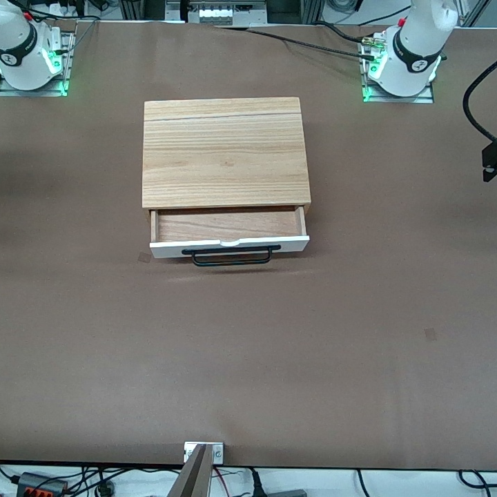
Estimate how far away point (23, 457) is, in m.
0.962
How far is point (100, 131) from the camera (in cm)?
122.9
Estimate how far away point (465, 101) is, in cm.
125.4
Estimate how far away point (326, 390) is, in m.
1.009
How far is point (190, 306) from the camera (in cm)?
107.1
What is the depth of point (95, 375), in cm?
102.1
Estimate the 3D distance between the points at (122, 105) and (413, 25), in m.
0.764
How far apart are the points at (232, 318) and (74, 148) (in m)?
0.623
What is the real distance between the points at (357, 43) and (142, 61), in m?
0.625
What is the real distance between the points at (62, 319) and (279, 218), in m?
0.559
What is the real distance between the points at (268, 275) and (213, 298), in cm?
14.5
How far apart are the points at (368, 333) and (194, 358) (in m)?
0.408
